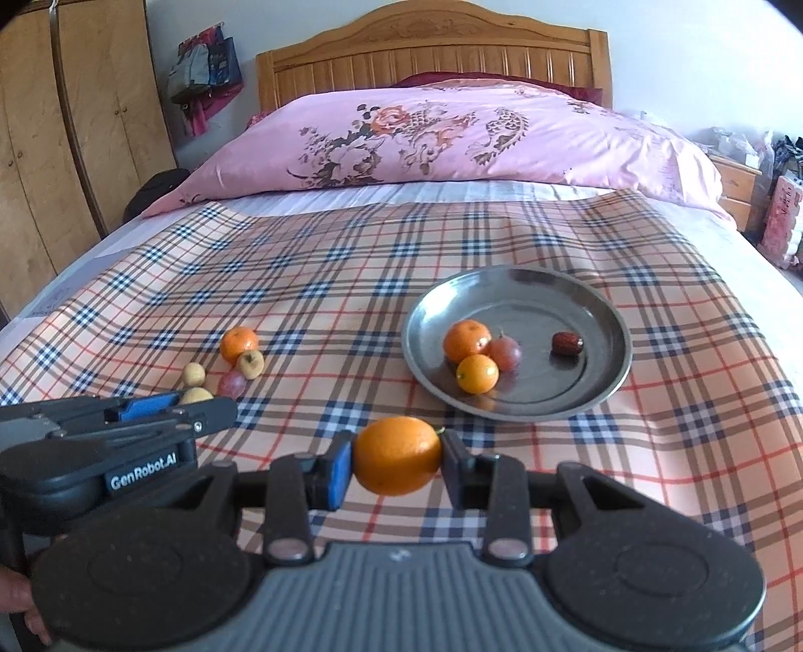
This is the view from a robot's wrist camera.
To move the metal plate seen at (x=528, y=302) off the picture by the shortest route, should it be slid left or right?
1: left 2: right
2
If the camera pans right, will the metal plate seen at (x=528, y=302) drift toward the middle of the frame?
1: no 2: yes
2
